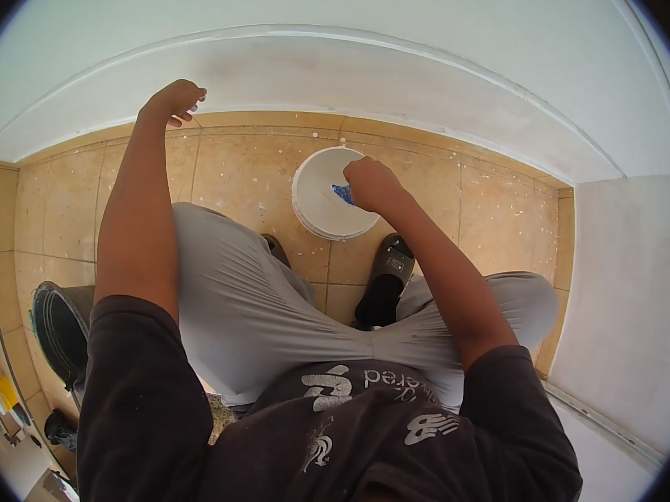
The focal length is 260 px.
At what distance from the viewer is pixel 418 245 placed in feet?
1.09

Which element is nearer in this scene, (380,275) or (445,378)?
(445,378)

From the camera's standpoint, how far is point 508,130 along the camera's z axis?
53.0cm

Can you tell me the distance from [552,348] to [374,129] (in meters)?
1.13

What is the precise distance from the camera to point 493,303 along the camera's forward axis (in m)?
0.29

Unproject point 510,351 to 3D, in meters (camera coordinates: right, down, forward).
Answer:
(0.208, 0.117, 0.237)

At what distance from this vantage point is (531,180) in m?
0.77

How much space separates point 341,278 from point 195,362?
1.529ft

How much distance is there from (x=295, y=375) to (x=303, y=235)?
16.42 inches

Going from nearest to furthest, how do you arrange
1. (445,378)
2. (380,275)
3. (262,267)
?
1. (262,267)
2. (445,378)
3. (380,275)

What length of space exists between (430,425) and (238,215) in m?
0.62

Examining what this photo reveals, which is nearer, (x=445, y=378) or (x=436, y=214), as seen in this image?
(x=445, y=378)

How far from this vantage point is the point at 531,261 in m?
0.80

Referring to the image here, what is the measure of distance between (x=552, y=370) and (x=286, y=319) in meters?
1.19

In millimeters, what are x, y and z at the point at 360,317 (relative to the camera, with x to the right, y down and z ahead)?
(69, 178, 673)

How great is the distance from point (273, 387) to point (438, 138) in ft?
2.45

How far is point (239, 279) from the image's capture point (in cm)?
28.9

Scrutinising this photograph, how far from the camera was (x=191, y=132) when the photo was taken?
608 millimetres

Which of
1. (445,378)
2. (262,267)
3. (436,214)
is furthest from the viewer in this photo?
(436,214)

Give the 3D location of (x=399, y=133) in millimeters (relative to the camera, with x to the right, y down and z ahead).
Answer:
(180, -325, 648)

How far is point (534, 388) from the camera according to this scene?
7.28 inches

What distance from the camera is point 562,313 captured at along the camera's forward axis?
0.75 metres
